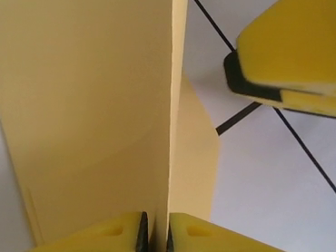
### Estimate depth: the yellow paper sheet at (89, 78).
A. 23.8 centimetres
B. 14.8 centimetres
B

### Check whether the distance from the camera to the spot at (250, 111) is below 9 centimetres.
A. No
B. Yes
A

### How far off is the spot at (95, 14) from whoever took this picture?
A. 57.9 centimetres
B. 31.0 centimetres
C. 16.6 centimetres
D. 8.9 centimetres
C

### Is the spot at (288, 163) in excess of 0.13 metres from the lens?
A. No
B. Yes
B

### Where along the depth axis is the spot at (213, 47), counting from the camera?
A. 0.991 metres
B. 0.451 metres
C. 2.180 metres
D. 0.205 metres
D

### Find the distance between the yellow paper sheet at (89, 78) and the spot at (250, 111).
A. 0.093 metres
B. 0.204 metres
A

